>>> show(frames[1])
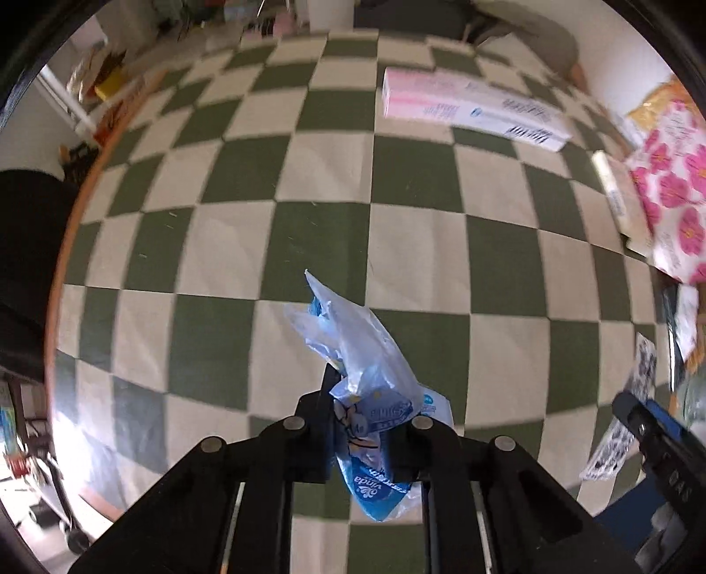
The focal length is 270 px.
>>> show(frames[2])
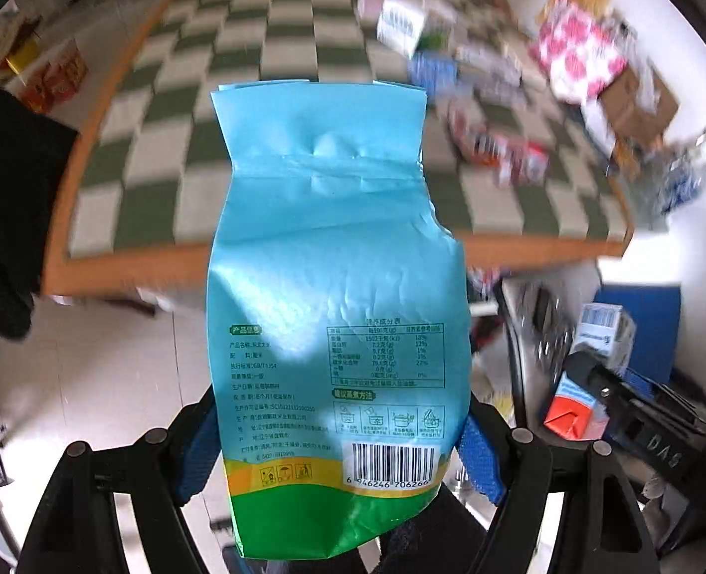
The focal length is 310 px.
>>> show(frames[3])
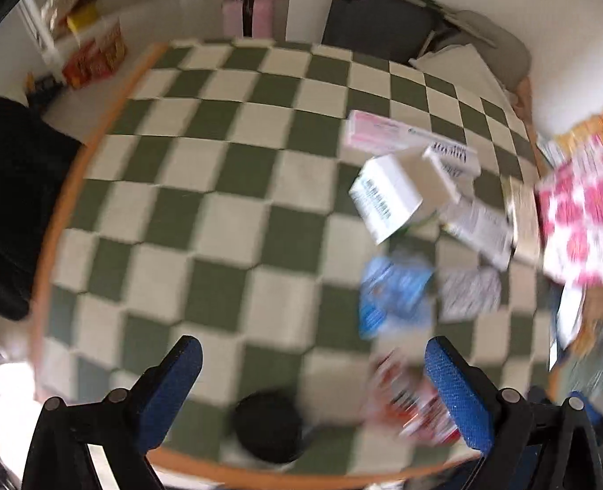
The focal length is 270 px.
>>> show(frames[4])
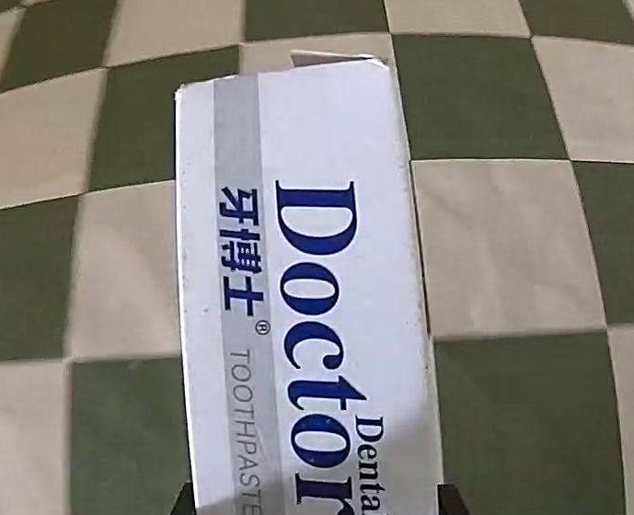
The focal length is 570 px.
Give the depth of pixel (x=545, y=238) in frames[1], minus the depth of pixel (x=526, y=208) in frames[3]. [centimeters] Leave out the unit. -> -16.3
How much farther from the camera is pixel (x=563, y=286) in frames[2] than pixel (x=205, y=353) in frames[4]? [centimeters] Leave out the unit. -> 56.5
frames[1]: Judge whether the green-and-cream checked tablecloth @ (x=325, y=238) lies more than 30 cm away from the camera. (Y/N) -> N
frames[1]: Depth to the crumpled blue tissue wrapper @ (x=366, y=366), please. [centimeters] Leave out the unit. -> 9.6
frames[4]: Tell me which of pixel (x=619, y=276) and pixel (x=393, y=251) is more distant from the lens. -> pixel (x=619, y=276)
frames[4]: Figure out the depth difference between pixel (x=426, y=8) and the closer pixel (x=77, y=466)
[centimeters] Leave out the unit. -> 8.7
